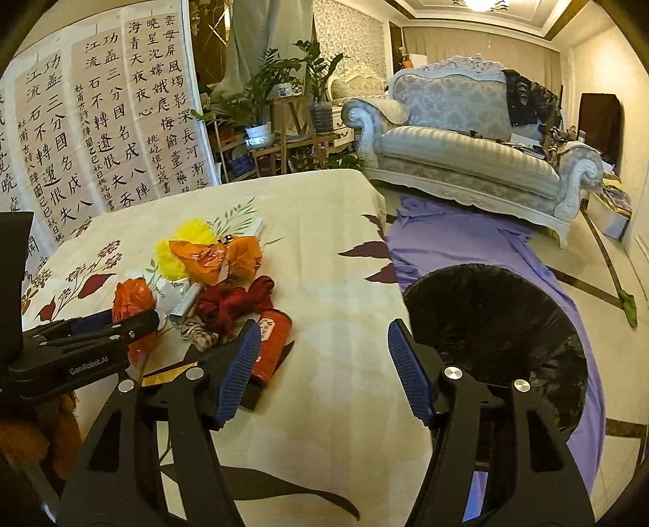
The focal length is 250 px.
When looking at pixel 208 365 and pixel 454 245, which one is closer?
pixel 208 365

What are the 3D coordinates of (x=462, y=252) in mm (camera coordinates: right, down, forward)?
(712, -50, 1169)

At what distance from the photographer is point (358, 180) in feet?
1.29

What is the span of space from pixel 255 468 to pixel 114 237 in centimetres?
47.9

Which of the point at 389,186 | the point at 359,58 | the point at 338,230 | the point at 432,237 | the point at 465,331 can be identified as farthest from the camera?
the point at 359,58

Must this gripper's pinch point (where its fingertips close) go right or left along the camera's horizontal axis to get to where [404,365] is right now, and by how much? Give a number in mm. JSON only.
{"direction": "right", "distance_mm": 30}

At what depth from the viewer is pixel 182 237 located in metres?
0.23

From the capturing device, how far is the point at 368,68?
3154mm

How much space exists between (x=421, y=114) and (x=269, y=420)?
230.7cm

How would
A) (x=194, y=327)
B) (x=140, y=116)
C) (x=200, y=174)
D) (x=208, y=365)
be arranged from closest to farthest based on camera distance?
(x=208, y=365) → (x=194, y=327) → (x=140, y=116) → (x=200, y=174)

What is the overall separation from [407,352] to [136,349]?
0.661 feet

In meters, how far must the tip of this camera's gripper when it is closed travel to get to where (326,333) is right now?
0.05

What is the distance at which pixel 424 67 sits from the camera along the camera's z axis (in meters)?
1.66

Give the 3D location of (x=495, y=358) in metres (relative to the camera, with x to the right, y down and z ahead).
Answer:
(0.257, 0.147, 0.295)

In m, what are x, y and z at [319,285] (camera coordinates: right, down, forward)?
(-0.005, 0.020, 0.215)

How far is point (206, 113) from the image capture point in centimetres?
115.4

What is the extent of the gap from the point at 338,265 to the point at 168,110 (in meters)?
1.21

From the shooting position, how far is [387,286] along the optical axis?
8.05 inches

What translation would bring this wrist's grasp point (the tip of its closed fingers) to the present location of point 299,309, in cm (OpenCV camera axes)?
(-2.2, 0.2, 6.7)

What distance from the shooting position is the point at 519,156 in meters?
1.06

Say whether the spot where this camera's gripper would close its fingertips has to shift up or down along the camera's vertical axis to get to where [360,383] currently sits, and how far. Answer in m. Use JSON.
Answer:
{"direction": "down", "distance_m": 0.040}

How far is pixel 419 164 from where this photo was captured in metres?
1.50

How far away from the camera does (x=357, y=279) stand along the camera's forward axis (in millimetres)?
215

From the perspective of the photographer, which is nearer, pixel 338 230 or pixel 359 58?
pixel 338 230

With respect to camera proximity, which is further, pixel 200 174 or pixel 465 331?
pixel 200 174

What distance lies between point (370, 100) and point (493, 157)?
3.025 feet

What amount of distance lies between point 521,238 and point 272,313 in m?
1.62
